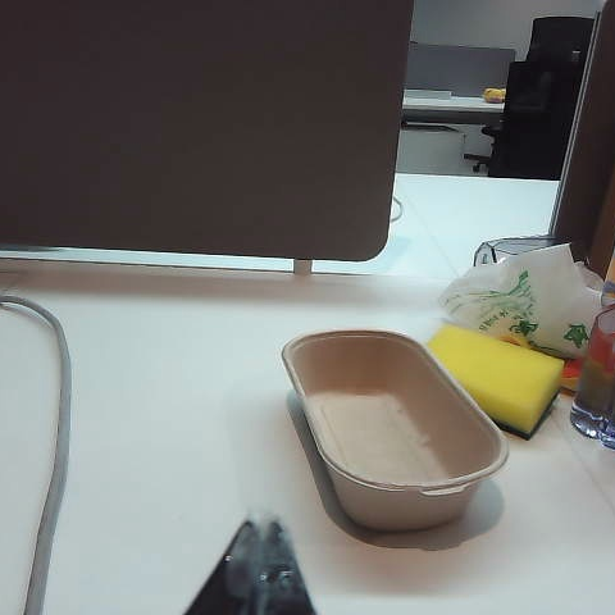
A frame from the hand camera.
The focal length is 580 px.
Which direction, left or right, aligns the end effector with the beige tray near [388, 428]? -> Pretty sure it's right.
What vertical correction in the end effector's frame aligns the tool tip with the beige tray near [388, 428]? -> Go 216mm down.
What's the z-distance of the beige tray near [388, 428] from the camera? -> It's roughly 423mm from the lens.
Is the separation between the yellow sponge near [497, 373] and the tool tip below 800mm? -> yes
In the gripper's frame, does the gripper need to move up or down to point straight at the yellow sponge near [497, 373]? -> Shift down.
